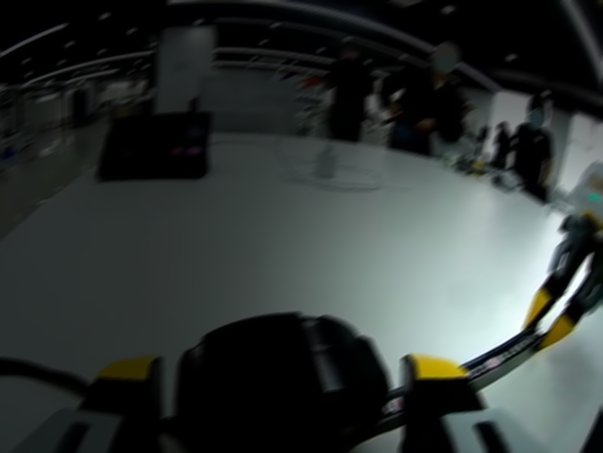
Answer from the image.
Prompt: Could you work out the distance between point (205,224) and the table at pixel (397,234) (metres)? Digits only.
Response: 0.266

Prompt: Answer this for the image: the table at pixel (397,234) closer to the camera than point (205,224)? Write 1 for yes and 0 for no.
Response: 0

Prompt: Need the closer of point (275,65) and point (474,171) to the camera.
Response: point (474,171)

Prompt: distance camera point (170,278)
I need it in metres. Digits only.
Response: 0.218

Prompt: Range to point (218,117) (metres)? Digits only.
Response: 1.060

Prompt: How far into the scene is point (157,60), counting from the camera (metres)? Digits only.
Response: 3.631

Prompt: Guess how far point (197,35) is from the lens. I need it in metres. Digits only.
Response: 3.638

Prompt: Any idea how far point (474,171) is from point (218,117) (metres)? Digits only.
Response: 1.211

